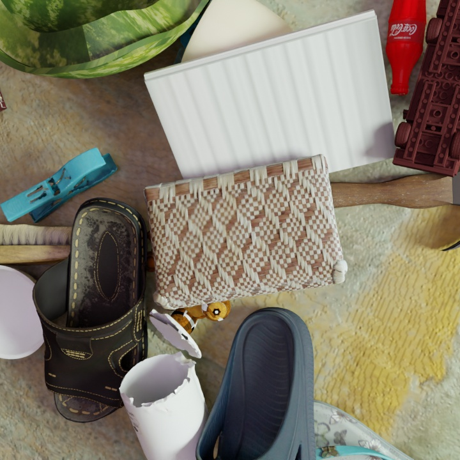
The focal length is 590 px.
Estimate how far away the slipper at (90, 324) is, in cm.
60.6
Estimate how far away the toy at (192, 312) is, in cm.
61.3
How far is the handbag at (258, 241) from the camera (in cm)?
56.3
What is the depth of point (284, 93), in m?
0.546
